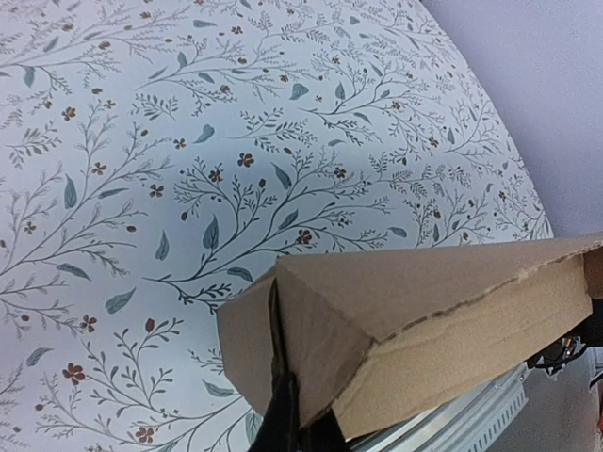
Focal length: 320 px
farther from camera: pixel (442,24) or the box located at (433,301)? pixel (442,24)
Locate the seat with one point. This photo doesn't show any seat.
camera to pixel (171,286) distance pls 25.5 cm
